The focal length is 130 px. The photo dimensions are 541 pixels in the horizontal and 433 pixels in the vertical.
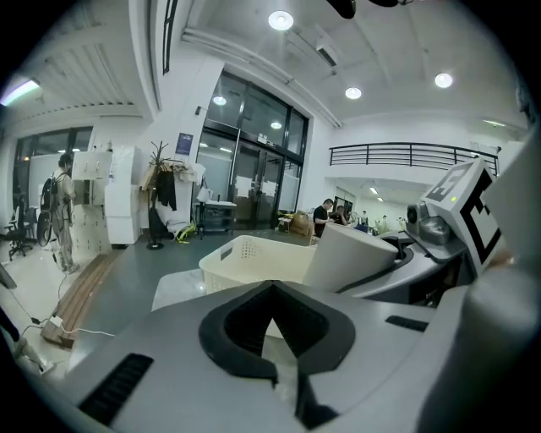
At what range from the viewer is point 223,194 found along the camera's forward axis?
312.0cm

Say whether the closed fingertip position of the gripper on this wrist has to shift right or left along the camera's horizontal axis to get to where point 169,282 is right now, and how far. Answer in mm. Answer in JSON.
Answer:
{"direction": "left", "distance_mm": 318}

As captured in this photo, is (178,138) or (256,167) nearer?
(178,138)

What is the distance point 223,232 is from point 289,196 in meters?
2.547

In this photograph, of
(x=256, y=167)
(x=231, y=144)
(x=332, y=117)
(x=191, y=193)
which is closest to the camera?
(x=191, y=193)

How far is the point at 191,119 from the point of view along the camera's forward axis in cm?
203.8

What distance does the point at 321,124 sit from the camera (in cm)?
413.5

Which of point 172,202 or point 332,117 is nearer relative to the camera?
point 172,202

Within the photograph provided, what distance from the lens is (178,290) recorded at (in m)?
0.293

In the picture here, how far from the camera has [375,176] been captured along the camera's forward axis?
3343 mm

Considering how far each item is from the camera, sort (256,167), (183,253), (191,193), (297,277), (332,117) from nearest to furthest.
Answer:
(297,277) → (183,253) → (191,193) → (256,167) → (332,117)

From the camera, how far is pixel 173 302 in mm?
248

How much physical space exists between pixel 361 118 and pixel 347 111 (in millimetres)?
683

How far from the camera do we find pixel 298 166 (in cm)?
444.3

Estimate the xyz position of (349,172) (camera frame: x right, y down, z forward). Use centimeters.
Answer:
(282.1, -164.1, 401.5)

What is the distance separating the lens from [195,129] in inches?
85.03

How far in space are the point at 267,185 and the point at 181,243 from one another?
2.730 m

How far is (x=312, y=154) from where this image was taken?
4149 mm

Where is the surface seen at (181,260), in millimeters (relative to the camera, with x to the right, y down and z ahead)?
(-1317, 611, 1623)

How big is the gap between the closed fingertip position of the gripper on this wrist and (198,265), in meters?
1.944

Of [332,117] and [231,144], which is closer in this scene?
[231,144]

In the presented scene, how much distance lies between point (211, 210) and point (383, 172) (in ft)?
16.920

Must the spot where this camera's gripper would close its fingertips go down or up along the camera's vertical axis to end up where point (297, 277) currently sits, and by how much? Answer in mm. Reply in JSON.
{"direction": "down", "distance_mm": 157}

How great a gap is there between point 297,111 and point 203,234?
5057 mm

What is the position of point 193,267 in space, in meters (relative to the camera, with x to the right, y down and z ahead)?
(-1.053, 0.674, 1.550)

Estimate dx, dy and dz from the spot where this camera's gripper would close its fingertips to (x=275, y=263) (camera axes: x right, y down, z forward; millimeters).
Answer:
(8, 105, 329)

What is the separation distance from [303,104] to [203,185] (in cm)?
423.6
